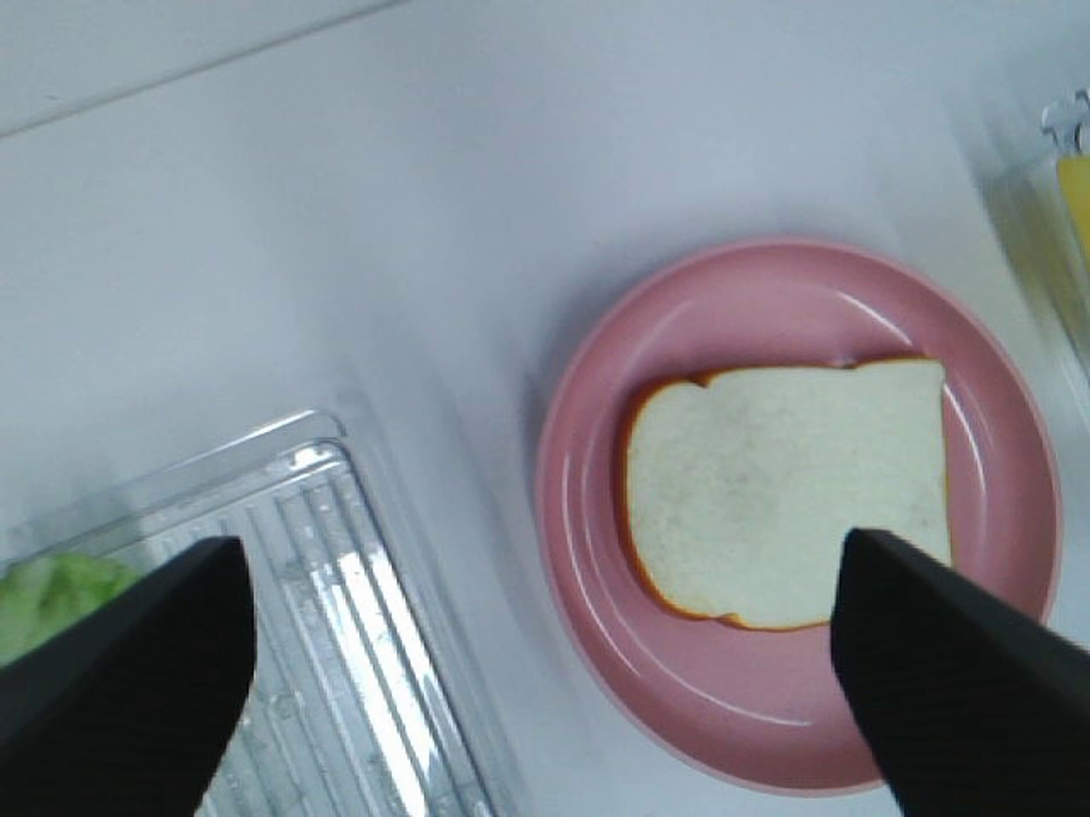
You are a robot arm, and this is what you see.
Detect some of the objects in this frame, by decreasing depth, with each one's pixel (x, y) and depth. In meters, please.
pink plate: [755, 708]; 0.333 m
clear plastic container: [360, 703]; 0.327 m
white bread slice: [743, 489]; 0.311 m
green lettuce: [41, 598]; 0.281 m

